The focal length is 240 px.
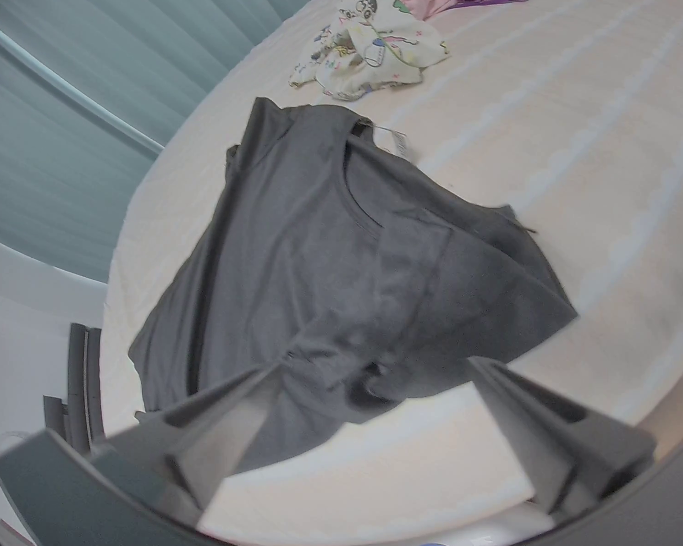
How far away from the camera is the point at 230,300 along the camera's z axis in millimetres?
260

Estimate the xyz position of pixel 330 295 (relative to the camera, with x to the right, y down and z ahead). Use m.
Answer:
(-0.009, 0.018, 0.195)

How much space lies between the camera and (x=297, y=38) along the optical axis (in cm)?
48.9

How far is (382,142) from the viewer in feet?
0.692

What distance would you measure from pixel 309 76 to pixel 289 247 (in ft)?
0.990

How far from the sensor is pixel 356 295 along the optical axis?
7.17 inches

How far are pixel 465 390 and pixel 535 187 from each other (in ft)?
0.483

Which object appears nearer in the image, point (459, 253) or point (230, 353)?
point (459, 253)

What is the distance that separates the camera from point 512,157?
5.58 inches

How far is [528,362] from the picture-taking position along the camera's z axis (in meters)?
0.113

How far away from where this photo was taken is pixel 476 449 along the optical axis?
0.116 metres

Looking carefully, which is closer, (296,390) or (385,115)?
(296,390)

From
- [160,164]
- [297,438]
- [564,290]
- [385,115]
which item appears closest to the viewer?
[564,290]

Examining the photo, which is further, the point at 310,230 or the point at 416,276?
the point at 310,230

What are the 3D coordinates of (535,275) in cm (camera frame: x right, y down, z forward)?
(11.7, 0.5, 11.7)

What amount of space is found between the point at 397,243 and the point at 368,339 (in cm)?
7.4

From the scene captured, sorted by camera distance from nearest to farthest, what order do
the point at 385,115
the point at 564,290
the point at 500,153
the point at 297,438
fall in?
the point at 564,290
the point at 500,153
the point at 297,438
the point at 385,115

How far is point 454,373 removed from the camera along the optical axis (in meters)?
0.131

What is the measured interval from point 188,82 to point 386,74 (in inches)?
58.58

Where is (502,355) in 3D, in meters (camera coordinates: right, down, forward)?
(0.092, 0.051, 0.119)

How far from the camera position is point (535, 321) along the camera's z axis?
11.3 centimetres

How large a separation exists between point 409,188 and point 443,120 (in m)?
0.085

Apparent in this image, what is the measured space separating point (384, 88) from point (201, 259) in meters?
0.322
